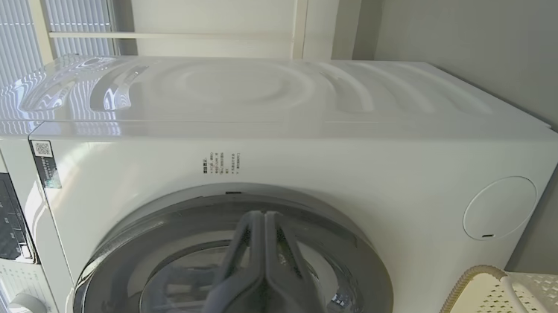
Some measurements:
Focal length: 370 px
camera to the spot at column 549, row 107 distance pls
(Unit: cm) It's 50.5 cm away.
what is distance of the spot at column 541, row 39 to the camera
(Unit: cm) It's roughly 51.9 cm from the lens.
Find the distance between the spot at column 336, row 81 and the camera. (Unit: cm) The spot at column 336, row 81 sits about 61.2 cm away.
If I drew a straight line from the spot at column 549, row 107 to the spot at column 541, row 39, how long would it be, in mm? Around 97 mm.
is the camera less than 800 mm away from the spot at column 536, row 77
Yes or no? Yes.
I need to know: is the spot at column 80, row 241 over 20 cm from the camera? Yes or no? Yes.
